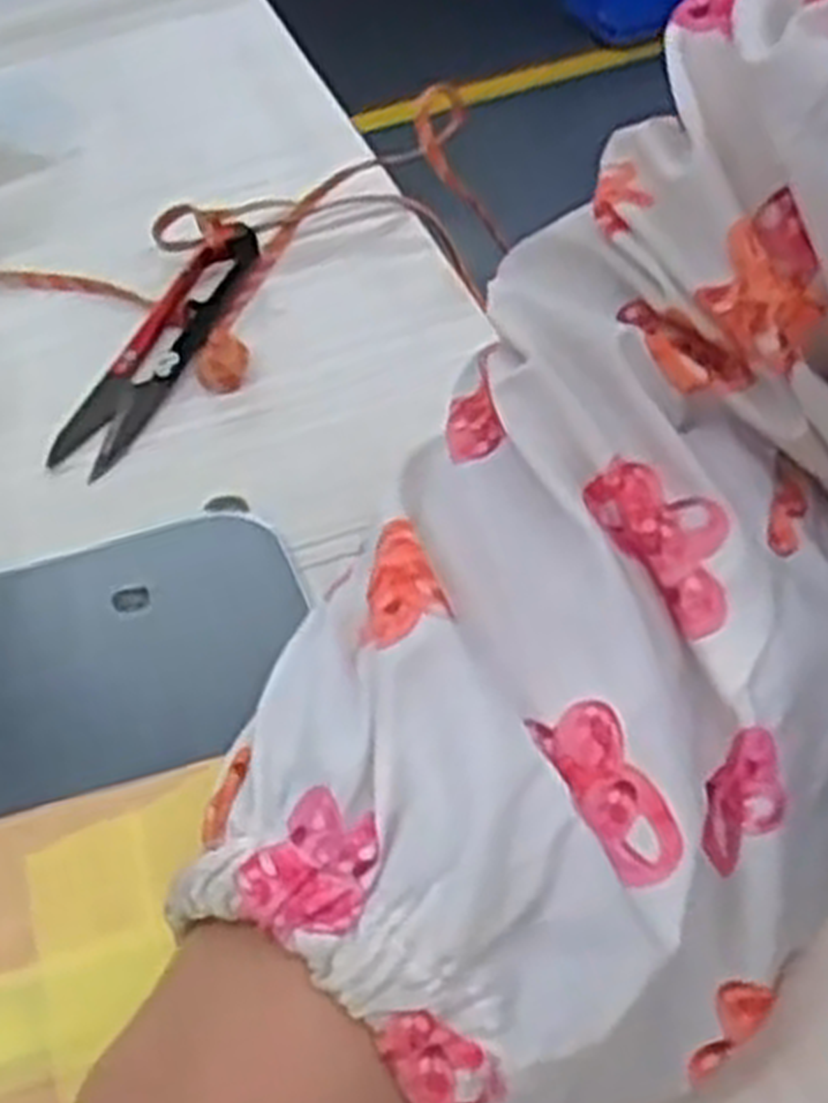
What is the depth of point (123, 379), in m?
0.395
